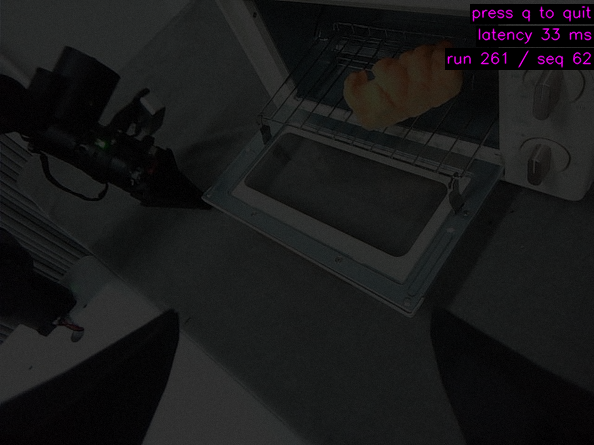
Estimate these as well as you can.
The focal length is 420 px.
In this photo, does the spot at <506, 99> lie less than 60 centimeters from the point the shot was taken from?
yes
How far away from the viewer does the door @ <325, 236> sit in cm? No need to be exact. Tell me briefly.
About 41 centimeters from the camera.
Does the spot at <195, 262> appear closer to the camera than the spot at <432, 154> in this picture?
no
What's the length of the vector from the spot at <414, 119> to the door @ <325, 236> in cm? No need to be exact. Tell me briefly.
I get 15 centimeters.
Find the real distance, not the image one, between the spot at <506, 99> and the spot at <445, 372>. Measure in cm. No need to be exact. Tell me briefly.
Around 26 centimeters.
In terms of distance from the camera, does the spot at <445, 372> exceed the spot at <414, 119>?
no
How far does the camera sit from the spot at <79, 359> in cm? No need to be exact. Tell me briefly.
It's about 49 centimeters away.
